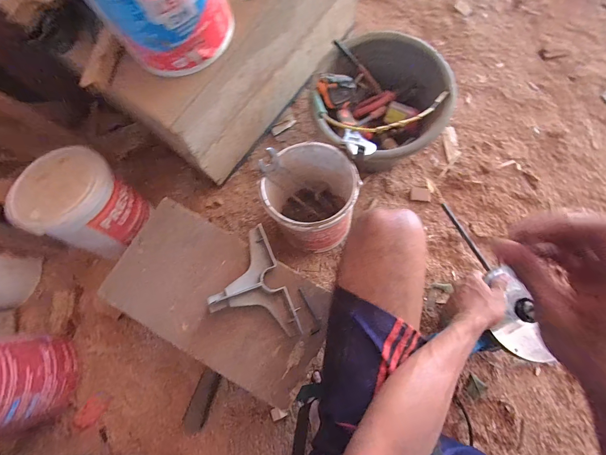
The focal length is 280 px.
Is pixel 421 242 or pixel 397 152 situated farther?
pixel 397 152

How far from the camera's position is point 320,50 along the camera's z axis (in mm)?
711

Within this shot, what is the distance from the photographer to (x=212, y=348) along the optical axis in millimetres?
514

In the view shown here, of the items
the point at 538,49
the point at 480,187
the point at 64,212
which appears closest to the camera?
the point at 64,212

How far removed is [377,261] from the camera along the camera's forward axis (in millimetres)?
376

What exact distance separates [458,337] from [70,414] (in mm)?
779

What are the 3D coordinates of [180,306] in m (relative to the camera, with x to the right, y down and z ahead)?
(-0.230, 0.148, 0.534)

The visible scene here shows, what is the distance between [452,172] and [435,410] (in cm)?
56.7

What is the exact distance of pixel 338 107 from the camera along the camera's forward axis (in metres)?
0.62

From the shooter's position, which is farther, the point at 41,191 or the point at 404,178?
the point at 404,178

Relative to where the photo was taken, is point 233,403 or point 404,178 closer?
point 233,403

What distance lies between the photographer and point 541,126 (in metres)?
0.75

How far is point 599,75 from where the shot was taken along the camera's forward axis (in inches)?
30.61

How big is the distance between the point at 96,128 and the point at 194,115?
0.44m

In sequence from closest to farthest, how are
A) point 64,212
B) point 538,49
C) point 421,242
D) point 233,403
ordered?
point 421,242 → point 64,212 → point 233,403 → point 538,49

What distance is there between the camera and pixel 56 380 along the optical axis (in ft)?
1.84

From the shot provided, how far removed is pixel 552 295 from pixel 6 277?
0.98m

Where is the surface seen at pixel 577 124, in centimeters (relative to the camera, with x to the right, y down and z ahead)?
(71.4, -26.7, 74.0)

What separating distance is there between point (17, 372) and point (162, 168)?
500 millimetres

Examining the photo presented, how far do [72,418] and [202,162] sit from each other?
0.61 metres

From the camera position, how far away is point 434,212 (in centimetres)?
69.2

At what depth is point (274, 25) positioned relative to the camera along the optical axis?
53.5 centimetres

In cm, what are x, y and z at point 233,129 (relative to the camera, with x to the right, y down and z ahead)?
(-15.1, -21.3, 61.8)
